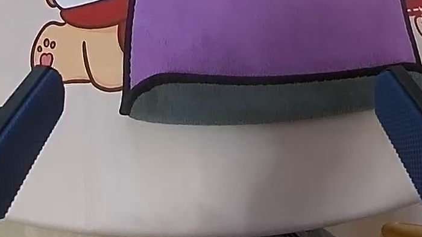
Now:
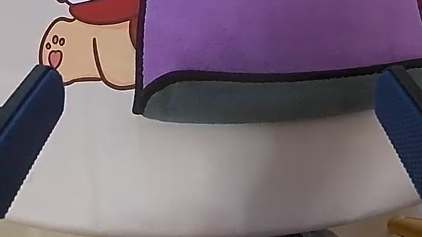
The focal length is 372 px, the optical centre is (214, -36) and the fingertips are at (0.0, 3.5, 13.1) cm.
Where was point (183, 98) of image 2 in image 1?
[170, 99]
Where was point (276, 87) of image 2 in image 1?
[262, 90]
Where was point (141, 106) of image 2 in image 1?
[127, 107]
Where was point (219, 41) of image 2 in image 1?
[206, 45]
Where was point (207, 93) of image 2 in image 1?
[194, 95]
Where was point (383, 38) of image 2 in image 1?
[369, 42]
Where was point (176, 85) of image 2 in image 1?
[162, 87]
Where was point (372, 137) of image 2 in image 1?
[370, 137]
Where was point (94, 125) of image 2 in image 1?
[87, 126]
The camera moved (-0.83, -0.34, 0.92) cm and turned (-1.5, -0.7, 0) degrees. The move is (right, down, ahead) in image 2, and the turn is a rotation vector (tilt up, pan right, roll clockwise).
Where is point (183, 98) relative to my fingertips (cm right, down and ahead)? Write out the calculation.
In image 1: (170, 99)
Lens distortion: too large to triangulate
Estimated depth ≈ 29.1 cm
Right of the camera ≈ -2.6 cm
Down from the camera ≈ 11.0 cm
From the fingertips = (right, down, depth) - fingertips = (-2.6, 11.0, 29.1) - (0.0, 3.5, 13.1) = (-2.6, 7.5, 16.0) cm
Is that point where the fingertips would close? no
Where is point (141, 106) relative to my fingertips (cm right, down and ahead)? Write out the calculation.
In image 1: (127, 107)
Lens distortion: too large to triangulate
Estimated depth ≈ 28.5 cm
Right of the camera ≈ -6.0 cm
Down from the camera ≈ 11.6 cm
From the fingertips = (right, down, depth) - fingertips = (-6.0, 11.6, 28.5) - (0.0, 3.5, 13.1) = (-6.0, 8.1, 15.4) cm
Is that point where the fingertips would close? no
